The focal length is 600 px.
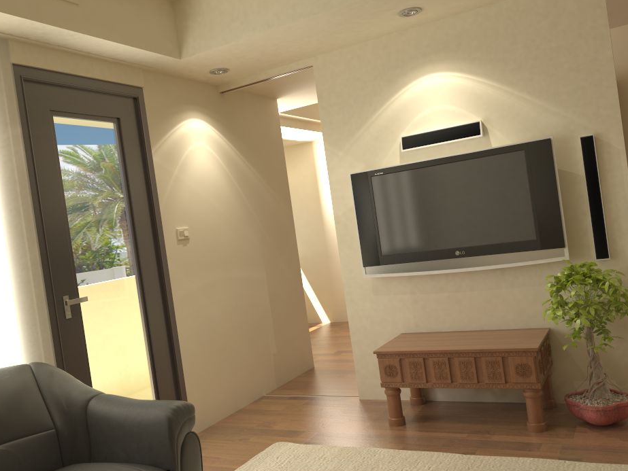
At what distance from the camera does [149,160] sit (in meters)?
4.17

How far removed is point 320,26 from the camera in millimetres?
3837

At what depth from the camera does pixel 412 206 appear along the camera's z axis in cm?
412

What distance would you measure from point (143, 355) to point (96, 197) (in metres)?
1.08

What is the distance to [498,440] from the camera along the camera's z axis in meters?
3.42

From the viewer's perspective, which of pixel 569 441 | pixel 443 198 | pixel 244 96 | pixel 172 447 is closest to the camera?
pixel 172 447

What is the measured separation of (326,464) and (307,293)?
5.07 metres

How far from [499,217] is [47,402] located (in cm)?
280

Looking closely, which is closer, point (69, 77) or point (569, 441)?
point (569, 441)

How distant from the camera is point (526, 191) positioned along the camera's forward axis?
3768mm

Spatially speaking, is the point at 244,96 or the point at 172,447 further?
the point at 244,96

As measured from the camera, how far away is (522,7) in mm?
3803

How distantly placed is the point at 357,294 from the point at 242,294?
1012 millimetres

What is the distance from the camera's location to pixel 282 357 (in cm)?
535

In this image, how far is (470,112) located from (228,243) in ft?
6.93

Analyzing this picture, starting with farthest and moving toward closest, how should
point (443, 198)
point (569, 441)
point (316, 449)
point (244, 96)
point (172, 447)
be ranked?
1. point (244, 96)
2. point (443, 198)
3. point (316, 449)
4. point (569, 441)
5. point (172, 447)

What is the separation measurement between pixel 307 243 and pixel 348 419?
4413 millimetres

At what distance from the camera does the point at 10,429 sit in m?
2.60

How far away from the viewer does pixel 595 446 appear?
10.4 ft

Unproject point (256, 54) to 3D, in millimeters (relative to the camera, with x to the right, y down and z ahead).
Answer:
(-402, -1275, 4235)

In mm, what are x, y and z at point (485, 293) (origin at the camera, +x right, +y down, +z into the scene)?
(1148, 392, 4052)

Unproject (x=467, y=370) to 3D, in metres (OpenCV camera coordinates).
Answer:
(0.92, 0.81, 3.61)

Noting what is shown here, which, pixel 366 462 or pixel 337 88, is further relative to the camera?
pixel 337 88
